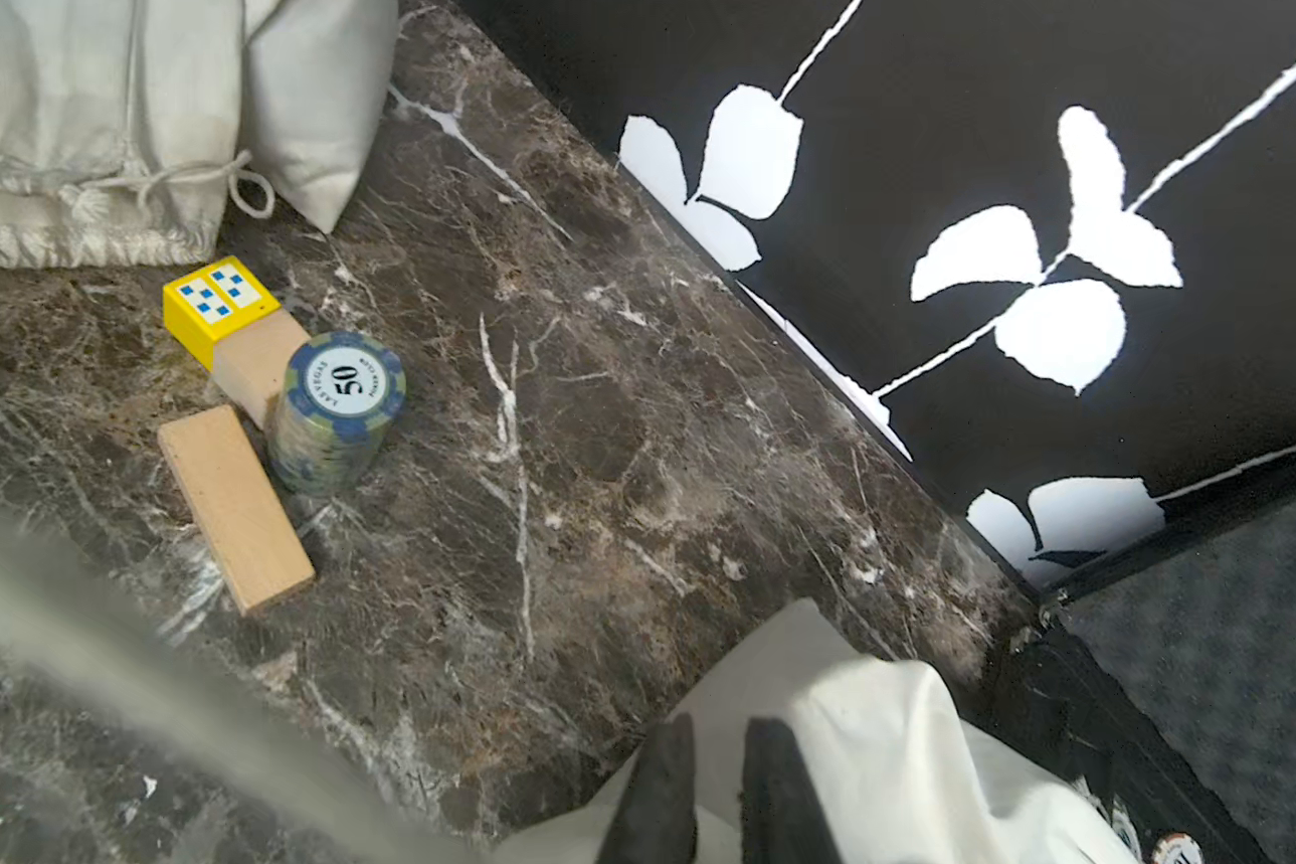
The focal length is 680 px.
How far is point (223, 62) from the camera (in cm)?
26.7
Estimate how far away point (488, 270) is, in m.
0.39
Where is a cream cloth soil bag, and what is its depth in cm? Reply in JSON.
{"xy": [153, 29], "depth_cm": 25.8}
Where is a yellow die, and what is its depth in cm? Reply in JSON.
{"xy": [213, 302], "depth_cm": 27.1}
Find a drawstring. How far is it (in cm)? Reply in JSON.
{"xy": [193, 172], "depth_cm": 24.4}
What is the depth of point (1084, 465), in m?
0.50
